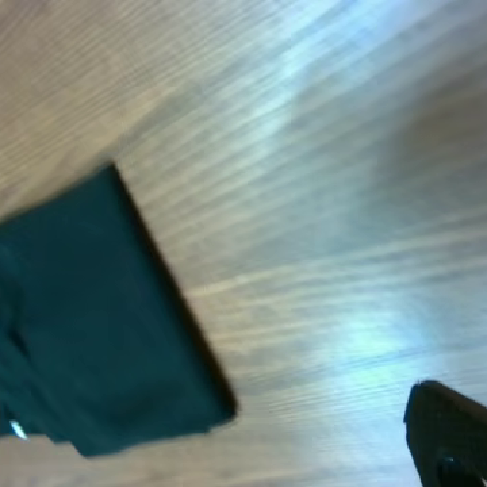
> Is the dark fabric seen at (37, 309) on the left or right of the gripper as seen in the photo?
Left, that's it.
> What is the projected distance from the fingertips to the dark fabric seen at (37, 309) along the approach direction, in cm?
Something like 23.9 cm.
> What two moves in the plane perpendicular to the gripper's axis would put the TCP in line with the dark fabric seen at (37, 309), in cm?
Move the gripper 13.9 cm to the left and 13.3 cm down.
